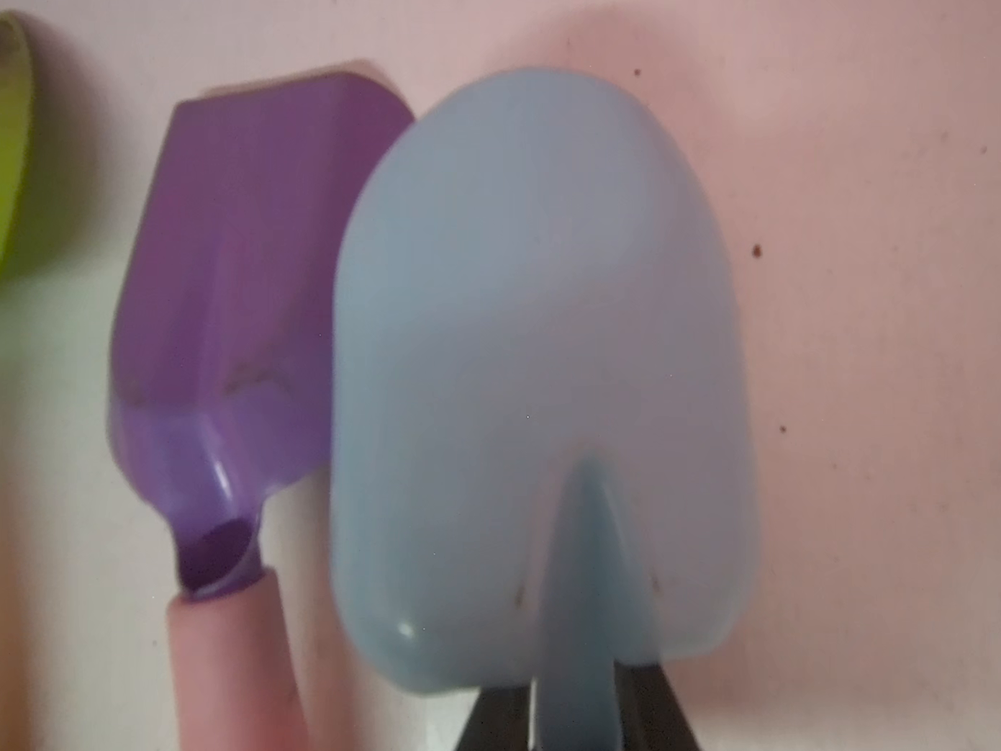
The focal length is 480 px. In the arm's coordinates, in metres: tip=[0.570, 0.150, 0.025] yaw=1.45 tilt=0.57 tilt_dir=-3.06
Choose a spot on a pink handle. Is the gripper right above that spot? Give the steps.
Pink handle: pixel (242, 723)
Where the gripper would land: (578, 635)
Offset right in the image ≈ -0.058 m
Offset up in the image ≈ -0.010 m
Image right, in the arm's axes = (cos(yaw), sin(yaw)) = (cos(1.45), sin(1.45)) = (0.121, 0.993)
Image up, in the arm's axes = (-sin(yaw), cos(yaw)) = (-0.993, 0.121)
Move = offset right * image right + offset up * image up = -0.058 * (0.121, 0.993) + (-0.010) * (-0.993, 0.121) = (0.003, -0.059) m
Goal = tip + move = (0.570, 0.150) + (0.003, -0.059) = (0.573, 0.091) m
Distance to move = sqrt(0.003^2 + (-0.059)^2) = 0.059 m
Lined up (within 0.02 m)? 0.059 >= 0.02, so no
